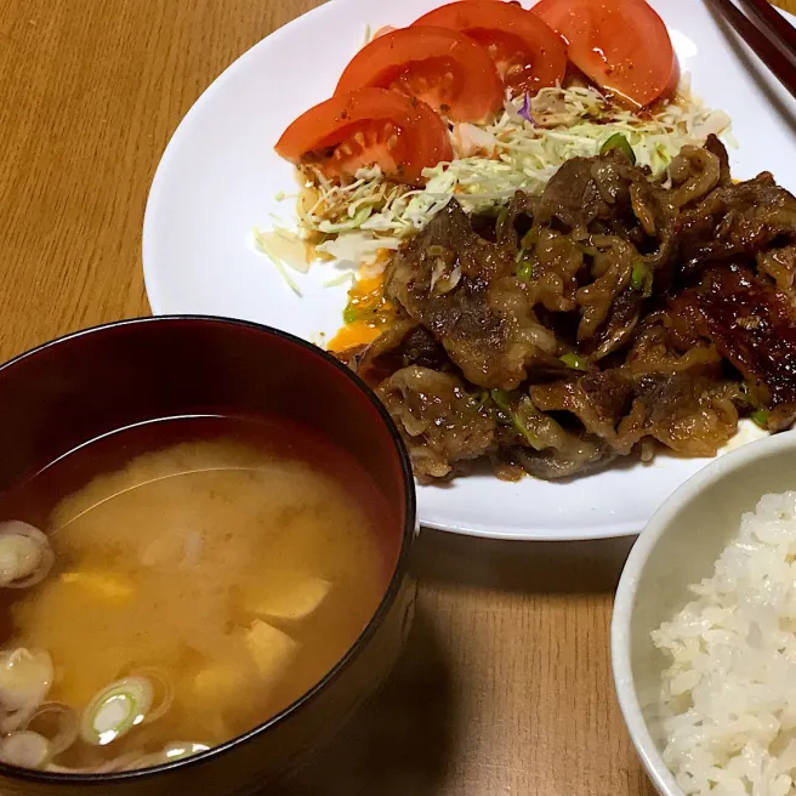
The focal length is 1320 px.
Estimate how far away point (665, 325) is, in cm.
38.9
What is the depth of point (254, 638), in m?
0.278
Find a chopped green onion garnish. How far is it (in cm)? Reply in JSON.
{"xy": [117, 710], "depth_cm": 27.0}
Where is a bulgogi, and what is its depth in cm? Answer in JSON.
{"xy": [597, 322], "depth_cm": 38.0}
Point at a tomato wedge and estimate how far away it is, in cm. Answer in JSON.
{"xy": [368, 136], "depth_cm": 43.4}
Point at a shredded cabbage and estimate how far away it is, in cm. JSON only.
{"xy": [492, 166], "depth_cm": 43.8}
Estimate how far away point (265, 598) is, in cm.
28.2
